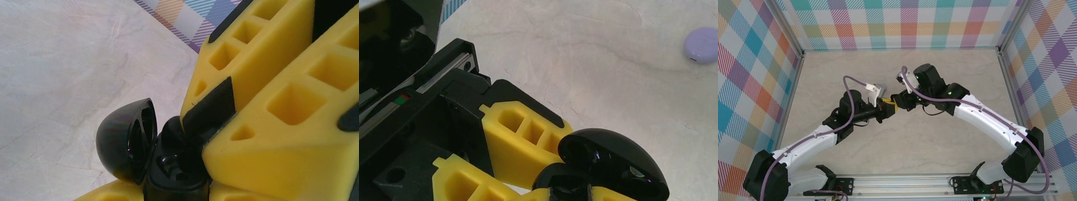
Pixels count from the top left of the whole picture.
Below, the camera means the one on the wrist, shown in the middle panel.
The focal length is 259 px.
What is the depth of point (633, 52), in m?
0.380
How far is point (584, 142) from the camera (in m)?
0.103
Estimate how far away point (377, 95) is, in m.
0.107
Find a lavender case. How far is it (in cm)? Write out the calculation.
Pixel: (705, 45)
Opposite edges: (705, 26), (705, 64)
Size in pixels = 64 - 26 = 38 px
Real size ≈ 5.0 cm
Distance = focal length × real size / size in pixels = 259 × 5.0 / 38 = 34.1 cm
